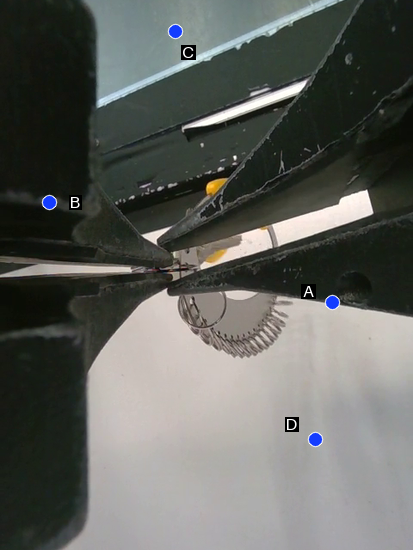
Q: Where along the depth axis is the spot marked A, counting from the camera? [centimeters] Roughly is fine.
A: ~9 cm
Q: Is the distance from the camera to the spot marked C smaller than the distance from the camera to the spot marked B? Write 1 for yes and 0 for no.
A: 0
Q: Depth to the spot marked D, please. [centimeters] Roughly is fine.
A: ~30 cm
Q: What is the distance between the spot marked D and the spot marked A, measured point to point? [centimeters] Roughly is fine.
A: ~26 cm
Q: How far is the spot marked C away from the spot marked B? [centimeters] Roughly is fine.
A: ~44 cm
